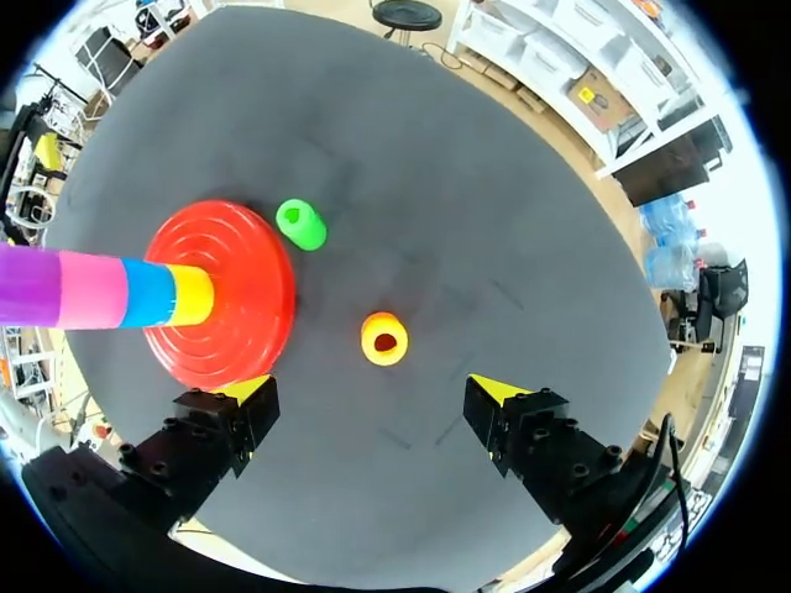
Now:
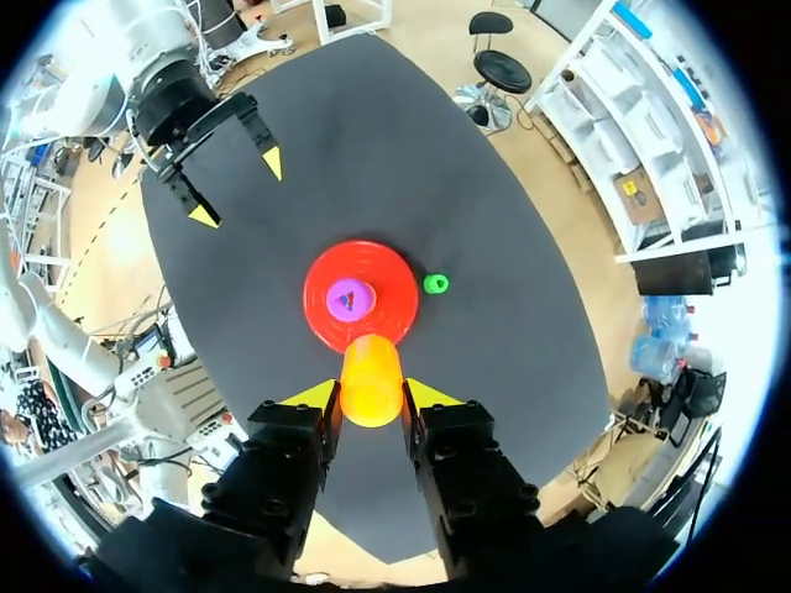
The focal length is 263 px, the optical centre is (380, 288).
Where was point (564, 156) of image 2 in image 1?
[505, 83]
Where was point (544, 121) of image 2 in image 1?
[472, 56]
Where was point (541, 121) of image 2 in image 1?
[470, 57]
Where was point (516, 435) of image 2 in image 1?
hidden
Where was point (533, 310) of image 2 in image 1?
[518, 223]
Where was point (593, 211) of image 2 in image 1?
[557, 132]
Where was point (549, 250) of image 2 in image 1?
[506, 124]
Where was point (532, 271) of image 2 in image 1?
[489, 158]
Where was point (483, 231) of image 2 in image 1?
[377, 121]
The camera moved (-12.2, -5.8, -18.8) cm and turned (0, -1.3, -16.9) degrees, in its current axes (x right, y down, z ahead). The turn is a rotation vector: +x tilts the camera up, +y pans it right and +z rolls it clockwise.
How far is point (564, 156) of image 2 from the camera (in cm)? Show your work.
In image 1: (505, 83)
Lens distortion: too large to triangulate
Depth ≈ 112.0 cm
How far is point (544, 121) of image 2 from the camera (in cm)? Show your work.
In image 1: (472, 56)
Lens distortion: too large to triangulate
Depth ≈ 111.9 cm
